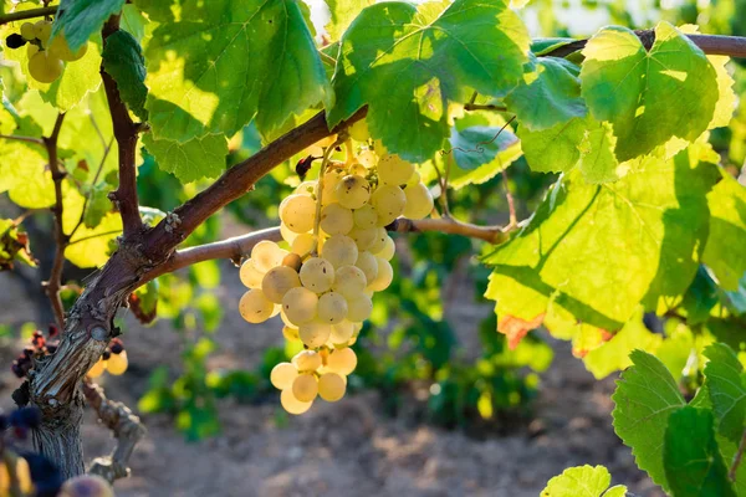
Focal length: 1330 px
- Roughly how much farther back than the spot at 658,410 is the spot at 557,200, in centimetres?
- ~15.0cm
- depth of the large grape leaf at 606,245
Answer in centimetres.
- ~79.0cm
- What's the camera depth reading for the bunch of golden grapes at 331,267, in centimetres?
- ~60.4cm
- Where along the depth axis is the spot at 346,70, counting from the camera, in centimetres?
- ~57.6cm
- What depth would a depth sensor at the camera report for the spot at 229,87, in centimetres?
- ~57.1cm
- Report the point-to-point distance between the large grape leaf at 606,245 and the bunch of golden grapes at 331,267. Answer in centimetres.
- ~24.4cm
